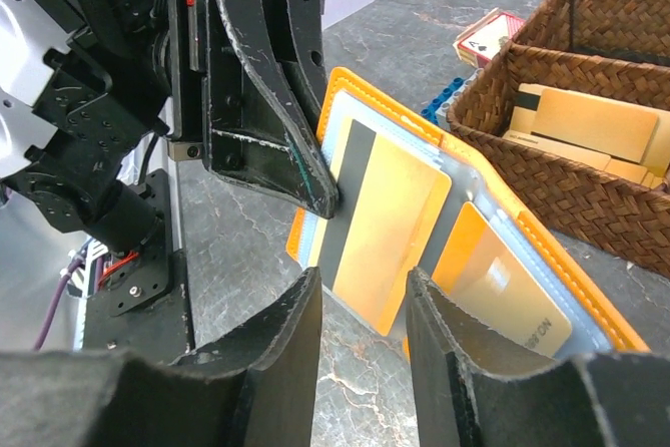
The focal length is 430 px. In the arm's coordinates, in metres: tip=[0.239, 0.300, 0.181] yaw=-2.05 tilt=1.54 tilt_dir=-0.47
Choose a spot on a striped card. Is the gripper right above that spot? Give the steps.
Striped card: at (388, 226)
Going straight down, the gripper lands at: (450, 404)
Offset right in the image ≈ 0.007 m (measured parallel to the ground, though from here the point appears left of the landing spot)
Offset up in the image ≈ 0.028 m
Image right, in the arm's axes = (cos(yaw), sin(yaw)) = (cos(-2.05), sin(-2.05)) = (-0.461, -0.887)
Image up, in the arm's axes = (-sin(yaw), cos(yaw)) = (0.887, -0.461)
Move = offset right × image right + offset up × image up = 0.007 × (-0.461, -0.887) + 0.028 × (0.887, -0.461) = (0.022, -0.019) m
New position = tip + move = (0.239, 0.300) + (0.022, -0.019) = (0.261, 0.281) m
Length of the move = √(0.022² + (-0.019)²) = 0.029 m
Lined up (within 0.02 m)? 0.029 ≥ 0.02, so no
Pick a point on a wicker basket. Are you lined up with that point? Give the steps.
Wicker basket: at (627, 214)
Going straight down, the gripper lands at: (450, 404)
Offset right in the image ≈ 0.125 m
Offset up in the image ≈ 0.082 m
Image right, in the arm's axes = (cos(yaw), sin(yaw)) = (cos(-2.05), sin(-2.05)) = (-0.461, -0.887)
Image up, in the arm's axes = (-sin(yaw), cos(yaw)) = (0.887, -0.461)
Move = offset right × image right + offset up × image up = 0.125 × (-0.461, -0.887) + 0.082 × (0.887, -0.461) = (0.015, -0.149) m
New position = tip + move = (0.239, 0.300) + (0.015, -0.149) = (0.254, 0.151) m
Length of the move = √(0.015² + (-0.149)²) = 0.150 m
Lined up (within 0.02 m)? 0.150 ≥ 0.02, so no
